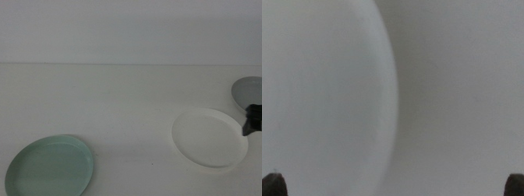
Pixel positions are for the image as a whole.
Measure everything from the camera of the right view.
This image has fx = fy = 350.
is the camera less than 9.3 inches away from the spot at pixel (300, 25) Answer: yes
I need to know if the spot at pixel (319, 124) is closer than 20 inches to the camera. Answer: yes
Give an estimate of the distance between the spot at pixel (300, 25) and the spot at pixel (457, 63). (in inches) Answer: 3.3 inches
How far off is the spot at pixel (323, 85) from whoever took this picture, in inches? Answer: 7.3 inches
How far do you reckon the spot at pixel (296, 108) is from the spot at pixel (494, 119), in inches? Answer: 4.1 inches
Give the depth of the spot at pixel (499, 67) relative to the camera. (in inches) Answer: 7.0 inches
What's the depth to the spot at pixel (494, 119), in inches? Answer: 7.1 inches
